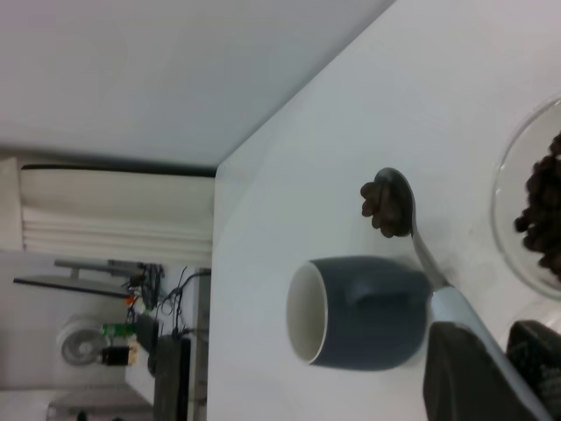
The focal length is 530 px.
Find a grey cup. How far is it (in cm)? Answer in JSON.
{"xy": [357, 316], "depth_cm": 37.8}
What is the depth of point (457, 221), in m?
0.387
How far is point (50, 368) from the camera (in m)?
2.678
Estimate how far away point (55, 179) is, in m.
0.929
